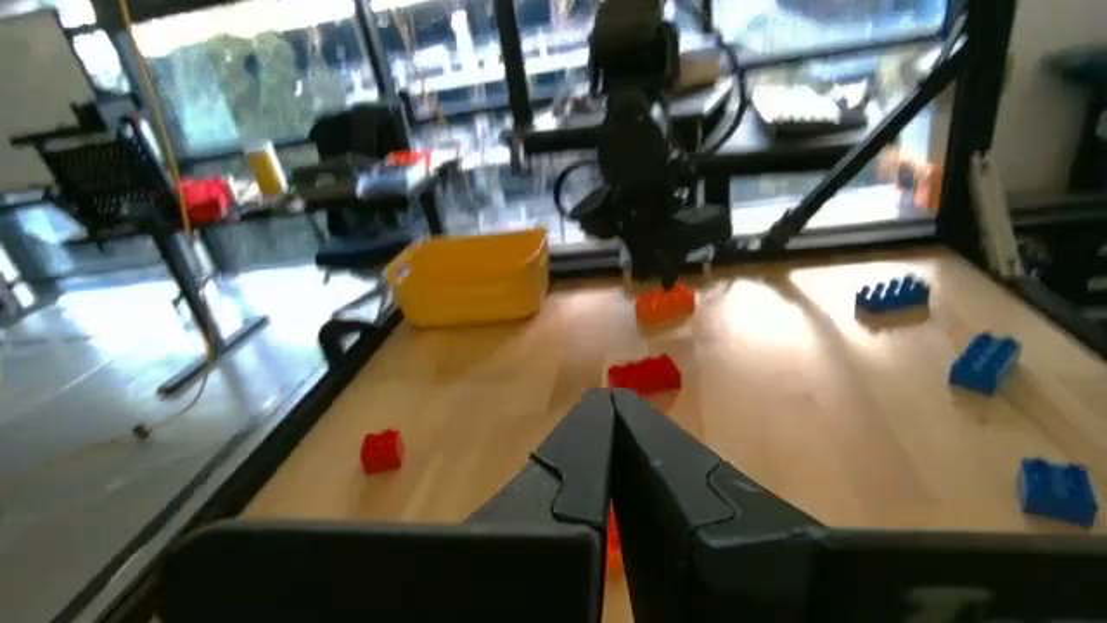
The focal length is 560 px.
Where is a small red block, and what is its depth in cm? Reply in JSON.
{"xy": [383, 443], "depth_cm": 49.1}
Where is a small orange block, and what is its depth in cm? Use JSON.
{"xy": [663, 305], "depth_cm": 65.7}
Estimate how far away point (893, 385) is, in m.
0.483
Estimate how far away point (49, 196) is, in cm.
222.8
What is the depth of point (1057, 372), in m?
0.462
